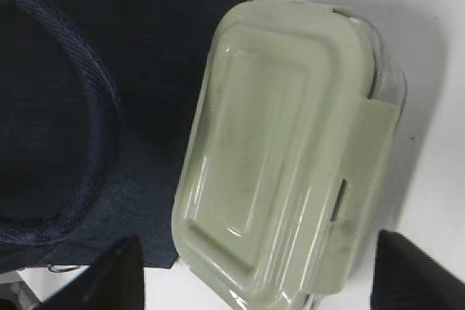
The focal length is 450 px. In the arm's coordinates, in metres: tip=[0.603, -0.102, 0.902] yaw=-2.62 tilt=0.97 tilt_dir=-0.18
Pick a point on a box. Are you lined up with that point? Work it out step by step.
Box: at (278, 148)
Spot straight below the gripper: (456, 249)
Error right in the picture: about -0.043 m
Error up in the picture: about 0.043 m
Picture right, in the arm's axes = (cos(yaw), sin(yaw)) = (cos(-2.62), sin(-2.62)) = (-0.867, -0.498)
Picture up, in the arm's axes = (-sin(yaw), cos(yaw)) = (0.498, -0.867)
Move = error right * picture right + error up * picture up = -0.043 * (-0.867, -0.498) + 0.043 * (0.498, -0.867) = (0.059, -0.016) m
Target = tip + move = (0.603, -0.102) + (0.059, -0.016) = (0.662, -0.118) m
Length of the move = sqrt(0.059^2 + (-0.016)^2) = 0.061 m
Lined up (within 0.02 m)? 0.061 >= 0.02, so no
